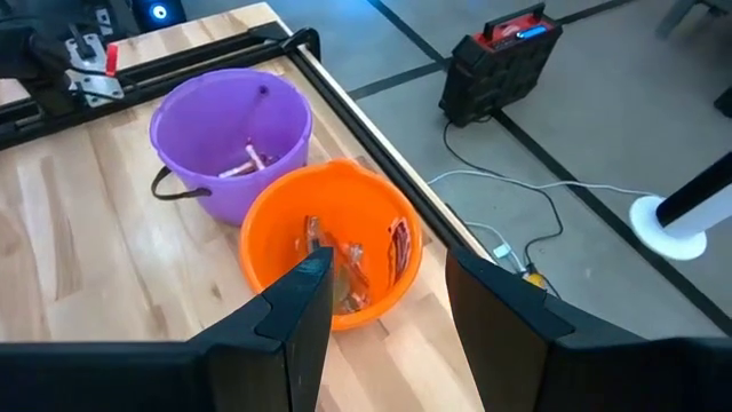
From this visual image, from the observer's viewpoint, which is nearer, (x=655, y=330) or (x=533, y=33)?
(x=655, y=330)

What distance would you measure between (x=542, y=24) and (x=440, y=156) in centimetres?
71.9

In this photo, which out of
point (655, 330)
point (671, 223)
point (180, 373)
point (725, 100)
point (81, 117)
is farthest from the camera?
point (725, 100)

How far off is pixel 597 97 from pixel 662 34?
0.901 metres

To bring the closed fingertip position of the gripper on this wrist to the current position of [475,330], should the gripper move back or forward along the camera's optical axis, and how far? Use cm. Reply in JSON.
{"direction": "back", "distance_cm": 2.2}

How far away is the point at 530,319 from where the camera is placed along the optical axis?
6.5 centimetres

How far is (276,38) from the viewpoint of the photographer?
0.684 metres

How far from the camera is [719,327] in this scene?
1315mm

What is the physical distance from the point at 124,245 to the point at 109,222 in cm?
4.4

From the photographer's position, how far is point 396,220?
1.261 ft

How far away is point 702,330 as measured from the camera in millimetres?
1306

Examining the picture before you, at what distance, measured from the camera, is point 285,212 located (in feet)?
1.280

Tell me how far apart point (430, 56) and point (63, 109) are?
73.52 inches

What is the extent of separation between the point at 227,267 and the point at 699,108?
2.551 metres

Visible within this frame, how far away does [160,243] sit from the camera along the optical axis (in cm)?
47.4

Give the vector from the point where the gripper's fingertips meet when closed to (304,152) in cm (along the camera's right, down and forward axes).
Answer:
(-7.7, -7.6, 31.3)

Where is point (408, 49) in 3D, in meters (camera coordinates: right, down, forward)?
(0.255, -0.872, 2.107)

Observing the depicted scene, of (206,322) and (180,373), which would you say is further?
(206,322)

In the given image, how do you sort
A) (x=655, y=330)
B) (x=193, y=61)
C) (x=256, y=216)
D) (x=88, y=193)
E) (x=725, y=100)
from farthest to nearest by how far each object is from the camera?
(x=725, y=100)
(x=655, y=330)
(x=193, y=61)
(x=88, y=193)
(x=256, y=216)

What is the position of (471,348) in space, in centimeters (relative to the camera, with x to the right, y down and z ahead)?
(2.6, 3.5, 9.0)

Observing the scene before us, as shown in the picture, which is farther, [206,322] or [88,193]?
[88,193]

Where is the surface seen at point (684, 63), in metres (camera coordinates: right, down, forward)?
(1.903, -0.830, 2.184)

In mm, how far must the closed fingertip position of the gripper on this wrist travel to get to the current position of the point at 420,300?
360

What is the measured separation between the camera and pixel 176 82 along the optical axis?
0.626 m

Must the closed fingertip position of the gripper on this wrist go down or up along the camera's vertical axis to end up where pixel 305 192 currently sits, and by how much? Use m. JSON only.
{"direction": "up", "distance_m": 0.030}

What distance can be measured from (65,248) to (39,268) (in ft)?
0.108

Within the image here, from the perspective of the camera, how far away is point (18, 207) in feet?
1.610
